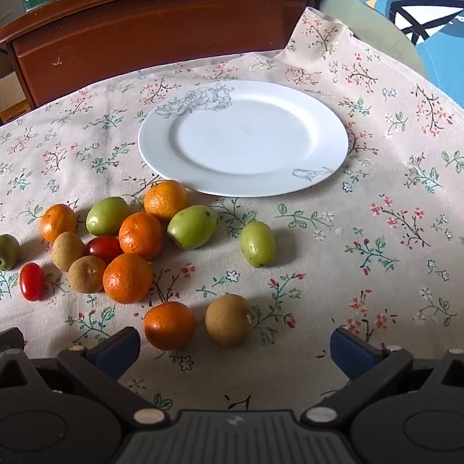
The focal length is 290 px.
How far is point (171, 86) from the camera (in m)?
0.320
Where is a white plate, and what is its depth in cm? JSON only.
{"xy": [321, 127], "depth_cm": 26.7}
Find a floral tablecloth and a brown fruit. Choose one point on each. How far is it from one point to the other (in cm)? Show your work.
Floral tablecloth: at (416, 241), depth ≈ 20.6 cm
Brown fruit: at (228, 320), depth ≈ 15.4 cm
Gap across the image ≈ 15.8 cm
Depth gap = 20.6 - 15.4 = 5.2 cm
Distance = sqrt(gap across the image^2 + depth gap^2) = sqrt(15.8^2 + 5.2^2) = 16.6 cm
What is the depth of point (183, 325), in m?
0.154
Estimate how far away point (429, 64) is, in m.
0.179
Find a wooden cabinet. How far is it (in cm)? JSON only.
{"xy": [145, 41], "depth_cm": 30.7}
